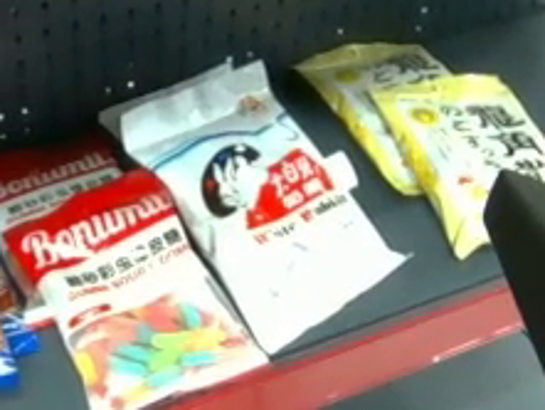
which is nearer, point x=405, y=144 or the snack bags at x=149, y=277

snack bags at x=149, y=277

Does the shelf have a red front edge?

Yes, it does.

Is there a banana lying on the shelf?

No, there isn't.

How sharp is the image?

The image is somewhat soft and blurry, so the smaller print is hard to read.

